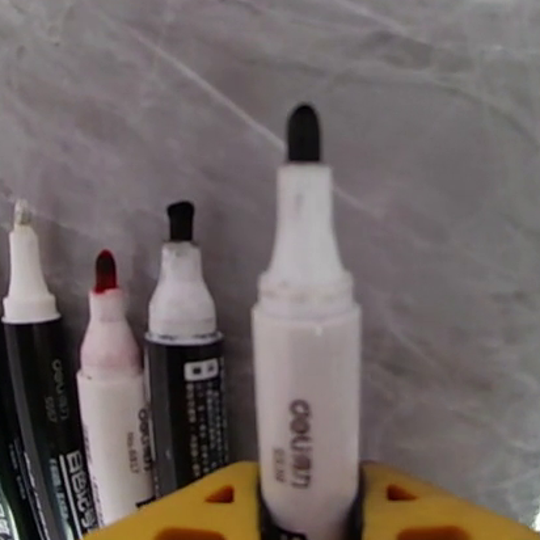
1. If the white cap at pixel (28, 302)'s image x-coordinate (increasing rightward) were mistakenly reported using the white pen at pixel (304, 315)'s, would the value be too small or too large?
too large
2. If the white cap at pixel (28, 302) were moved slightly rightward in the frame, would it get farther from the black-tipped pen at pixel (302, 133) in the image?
no
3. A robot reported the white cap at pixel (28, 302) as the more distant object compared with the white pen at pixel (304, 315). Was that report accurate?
yes
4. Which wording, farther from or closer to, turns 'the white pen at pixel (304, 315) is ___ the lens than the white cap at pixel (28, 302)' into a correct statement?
closer to
